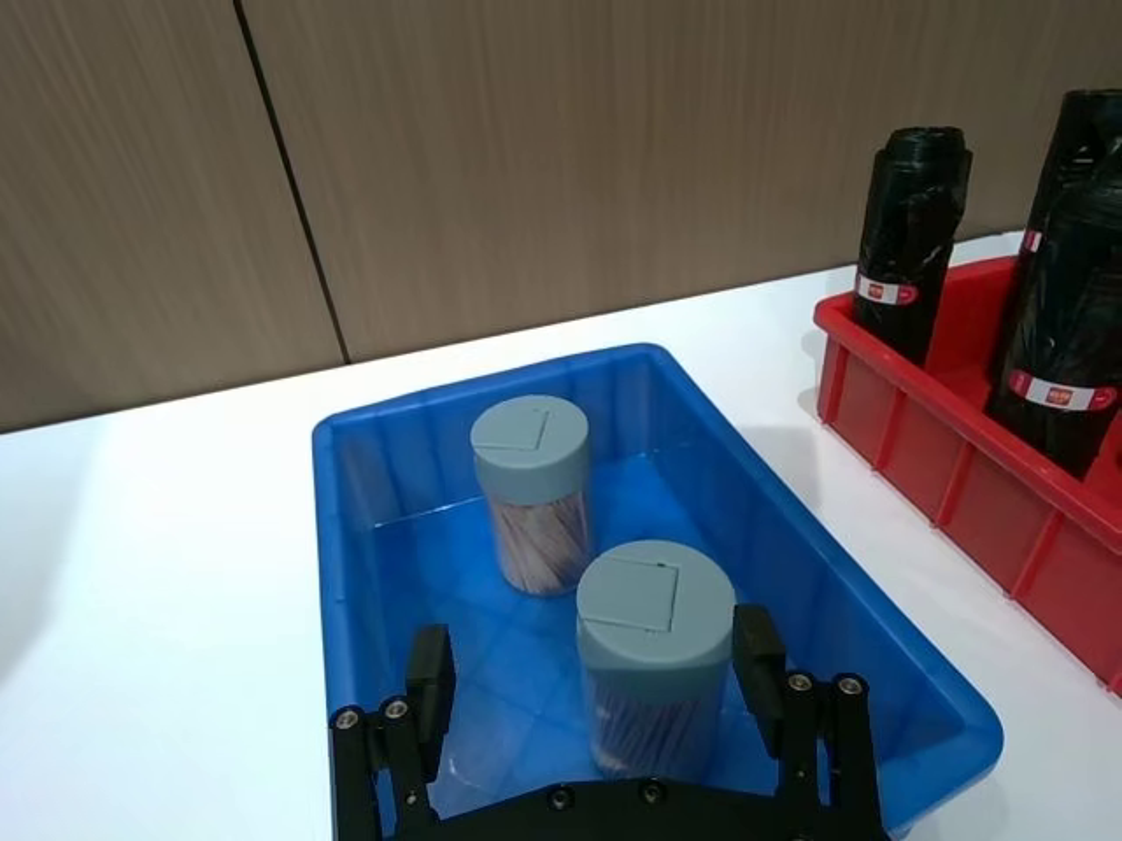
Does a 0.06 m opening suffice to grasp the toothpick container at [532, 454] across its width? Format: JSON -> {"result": true}
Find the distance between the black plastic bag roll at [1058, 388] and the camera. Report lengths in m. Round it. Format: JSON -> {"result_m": 0.26}
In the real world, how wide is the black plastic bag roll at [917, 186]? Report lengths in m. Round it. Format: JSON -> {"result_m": 0.04}
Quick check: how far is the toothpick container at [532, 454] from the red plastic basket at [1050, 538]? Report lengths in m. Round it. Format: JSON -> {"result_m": 0.21}
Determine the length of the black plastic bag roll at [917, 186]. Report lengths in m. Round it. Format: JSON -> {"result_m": 0.10}
